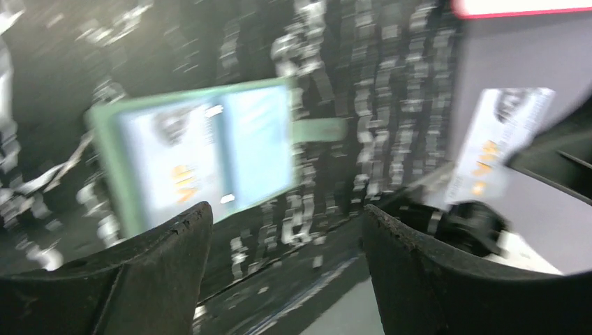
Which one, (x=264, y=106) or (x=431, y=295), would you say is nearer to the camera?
(x=431, y=295)

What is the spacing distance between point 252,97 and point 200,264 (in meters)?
0.15

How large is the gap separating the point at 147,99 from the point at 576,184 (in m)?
0.31

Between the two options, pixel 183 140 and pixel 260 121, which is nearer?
pixel 183 140

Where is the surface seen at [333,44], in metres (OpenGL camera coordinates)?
(0.044, 0.129, -0.309)

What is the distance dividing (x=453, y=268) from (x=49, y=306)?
7.9 cm

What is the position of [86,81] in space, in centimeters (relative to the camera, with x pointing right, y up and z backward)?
(-11.1, 4.9, -16.3)

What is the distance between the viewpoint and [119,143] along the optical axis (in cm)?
17.5

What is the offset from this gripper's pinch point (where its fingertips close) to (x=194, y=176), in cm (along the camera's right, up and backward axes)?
(-6.5, 1.3, -6.1)

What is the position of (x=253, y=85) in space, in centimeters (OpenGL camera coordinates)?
(-3.0, 6.8, -24.1)

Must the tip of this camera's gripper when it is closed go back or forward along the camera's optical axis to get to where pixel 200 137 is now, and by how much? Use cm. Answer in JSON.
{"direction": "forward", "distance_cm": 6.0}

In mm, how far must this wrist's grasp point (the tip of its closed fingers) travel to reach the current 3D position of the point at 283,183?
135

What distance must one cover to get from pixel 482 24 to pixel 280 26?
57.6cm

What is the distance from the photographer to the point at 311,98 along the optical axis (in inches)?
11.81

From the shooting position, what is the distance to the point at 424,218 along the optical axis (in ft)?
1.58

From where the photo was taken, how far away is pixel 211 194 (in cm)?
22.5

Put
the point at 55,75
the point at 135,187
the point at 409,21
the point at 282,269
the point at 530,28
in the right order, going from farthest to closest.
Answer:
the point at 530,28 → the point at 409,21 → the point at 282,269 → the point at 135,187 → the point at 55,75

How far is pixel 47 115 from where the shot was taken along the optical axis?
0.15m

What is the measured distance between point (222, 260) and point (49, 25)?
0.20 meters

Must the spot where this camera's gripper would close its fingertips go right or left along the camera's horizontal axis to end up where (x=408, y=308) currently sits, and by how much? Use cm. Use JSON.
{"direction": "right", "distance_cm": 3.7}

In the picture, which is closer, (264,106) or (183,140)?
(183,140)

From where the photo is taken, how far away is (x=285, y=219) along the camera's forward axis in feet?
1.01

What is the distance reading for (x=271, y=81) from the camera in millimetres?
257

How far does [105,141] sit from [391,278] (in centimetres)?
16.5

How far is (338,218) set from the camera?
1.271 ft

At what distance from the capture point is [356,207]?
0.41 m

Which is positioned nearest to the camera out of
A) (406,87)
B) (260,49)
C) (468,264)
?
(468,264)
